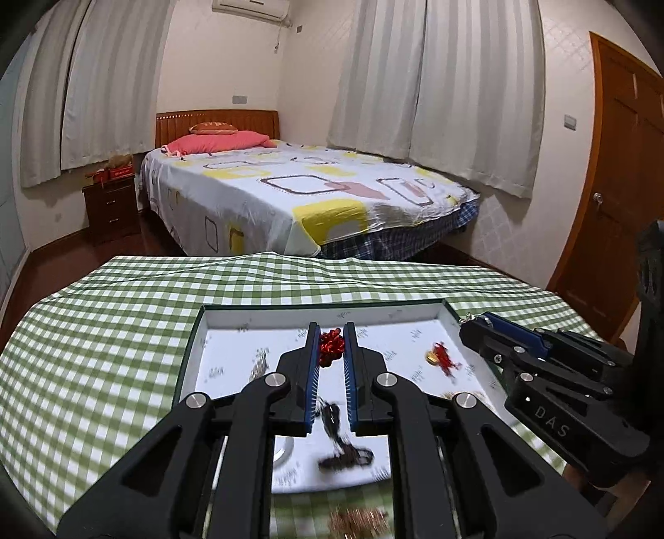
<question>How much distance separates the camera from the spot at pixel (131, 200)? Reply in plain English.</question>
<answer>Around 1452 mm.</answer>
<question>Depth reading at the spot at pixel (155, 253)? Reply in plain English.</question>
<answer>The camera is 1359 mm from the spot at pixel (155, 253).</answer>
<question>please estimate depth for the spot at pixel (187, 105)
Reply in plain English.</question>
<answer>The camera is 1738 mm from the spot at pixel (187, 105).</answer>
